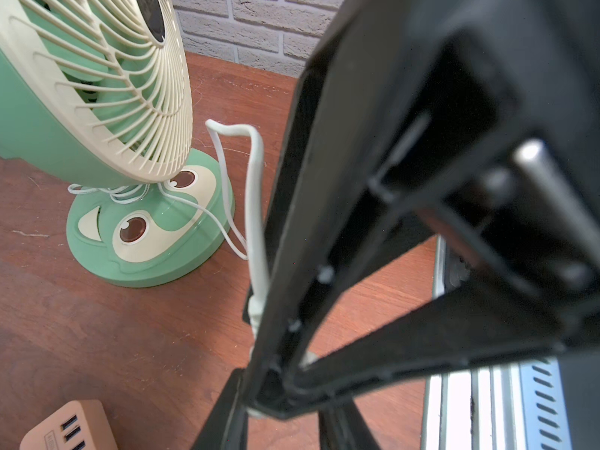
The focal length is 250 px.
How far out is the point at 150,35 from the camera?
0.171m

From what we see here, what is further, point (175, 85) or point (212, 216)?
point (212, 216)

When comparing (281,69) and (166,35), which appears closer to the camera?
(166,35)

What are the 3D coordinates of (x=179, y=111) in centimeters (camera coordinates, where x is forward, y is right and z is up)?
(22.6, -11.1, 9.7)

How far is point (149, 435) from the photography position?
22.0 cm

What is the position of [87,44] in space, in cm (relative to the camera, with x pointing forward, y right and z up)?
(12.2, -10.8, 8.6)

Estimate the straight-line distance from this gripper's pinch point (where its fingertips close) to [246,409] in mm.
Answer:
28

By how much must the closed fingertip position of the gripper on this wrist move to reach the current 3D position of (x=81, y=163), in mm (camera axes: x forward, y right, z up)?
(45, -122, 85)

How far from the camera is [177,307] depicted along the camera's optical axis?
0.277 metres

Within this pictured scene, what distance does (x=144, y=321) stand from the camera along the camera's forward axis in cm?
26.7

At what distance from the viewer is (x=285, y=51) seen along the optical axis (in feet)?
1.835

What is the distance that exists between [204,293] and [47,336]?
6.50 inches

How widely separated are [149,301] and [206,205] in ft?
0.406

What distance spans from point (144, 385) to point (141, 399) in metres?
0.011

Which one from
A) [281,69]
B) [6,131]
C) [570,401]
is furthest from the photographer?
[281,69]

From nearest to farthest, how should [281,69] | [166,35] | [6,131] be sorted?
[6,131] < [166,35] < [281,69]

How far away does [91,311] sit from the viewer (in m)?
0.266

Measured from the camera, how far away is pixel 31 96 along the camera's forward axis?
0.104m

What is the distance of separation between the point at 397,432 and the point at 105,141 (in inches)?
12.71

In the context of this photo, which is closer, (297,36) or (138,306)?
(138,306)

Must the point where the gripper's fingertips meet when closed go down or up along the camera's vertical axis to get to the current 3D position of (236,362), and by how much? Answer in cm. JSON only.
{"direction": "down", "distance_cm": 8.2}

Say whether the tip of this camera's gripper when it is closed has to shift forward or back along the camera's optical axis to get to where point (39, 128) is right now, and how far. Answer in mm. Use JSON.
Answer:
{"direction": "forward", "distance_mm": 21}

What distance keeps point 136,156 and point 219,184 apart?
163 millimetres

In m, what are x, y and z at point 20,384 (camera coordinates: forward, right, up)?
(0.228, -0.274, -0.146)

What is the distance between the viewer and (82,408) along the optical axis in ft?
0.661

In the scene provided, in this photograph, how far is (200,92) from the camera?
47.2 cm
